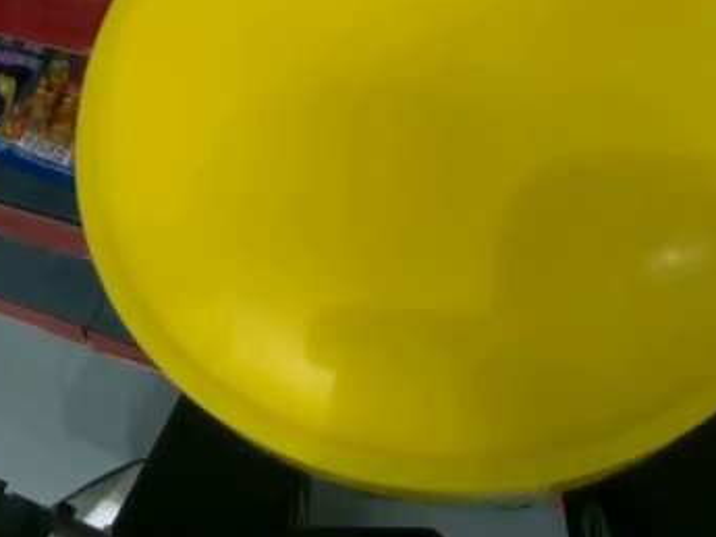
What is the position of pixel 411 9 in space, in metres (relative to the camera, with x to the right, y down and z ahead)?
(0.006, -0.028, 0.074)

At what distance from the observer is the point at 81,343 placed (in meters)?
1.244

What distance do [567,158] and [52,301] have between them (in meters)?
1.298

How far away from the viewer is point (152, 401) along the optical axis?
1.222 meters

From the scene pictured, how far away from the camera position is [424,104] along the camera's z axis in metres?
0.071

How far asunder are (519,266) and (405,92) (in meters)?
0.022

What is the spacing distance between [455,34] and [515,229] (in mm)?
22

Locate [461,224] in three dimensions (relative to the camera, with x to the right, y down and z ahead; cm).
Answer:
(1.0, -0.4, 6.9)

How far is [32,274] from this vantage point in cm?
125.6

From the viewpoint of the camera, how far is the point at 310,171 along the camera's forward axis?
73 millimetres

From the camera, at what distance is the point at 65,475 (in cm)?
120.9

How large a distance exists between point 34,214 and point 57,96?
0.148 metres

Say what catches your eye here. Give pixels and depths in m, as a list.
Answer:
- yellow-lidded can (455, 173): 0.070 m

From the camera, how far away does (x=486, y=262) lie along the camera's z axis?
6.9 cm

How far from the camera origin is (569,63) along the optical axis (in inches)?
2.81
